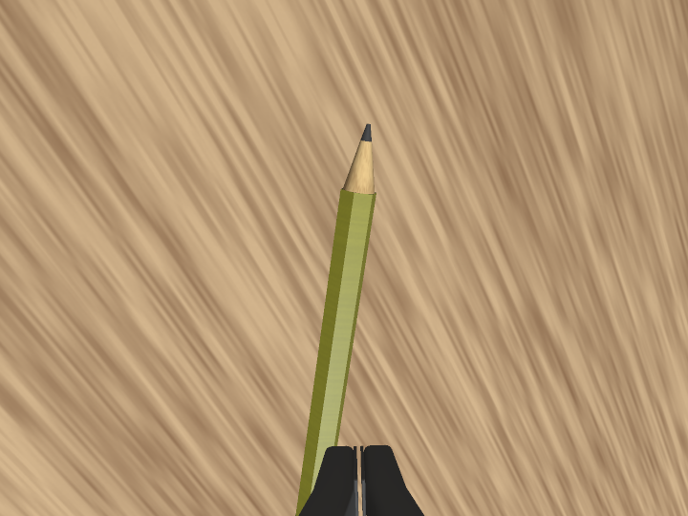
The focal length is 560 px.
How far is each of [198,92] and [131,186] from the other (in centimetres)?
3.0

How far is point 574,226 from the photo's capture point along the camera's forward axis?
0.184 m

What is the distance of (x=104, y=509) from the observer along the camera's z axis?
6.71 inches

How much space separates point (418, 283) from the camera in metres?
0.175

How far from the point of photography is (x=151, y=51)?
0.138 m

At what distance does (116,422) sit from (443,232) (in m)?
0.113

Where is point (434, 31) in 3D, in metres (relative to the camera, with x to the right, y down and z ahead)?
(0.025, -0.063, 0.154)

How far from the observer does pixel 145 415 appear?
0.165 m

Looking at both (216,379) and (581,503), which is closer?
(216,379)

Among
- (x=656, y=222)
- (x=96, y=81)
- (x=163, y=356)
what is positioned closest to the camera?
(x=96, y=81)

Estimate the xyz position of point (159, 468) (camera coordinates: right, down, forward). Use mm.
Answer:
(-57, 65, 171)

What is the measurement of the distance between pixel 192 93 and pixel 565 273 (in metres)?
0.132

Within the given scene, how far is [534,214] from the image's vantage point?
0.587 feet

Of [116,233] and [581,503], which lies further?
[581,503]

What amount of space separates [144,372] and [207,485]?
0.147 feet

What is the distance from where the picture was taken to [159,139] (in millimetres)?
145

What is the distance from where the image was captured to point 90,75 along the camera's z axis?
137mm
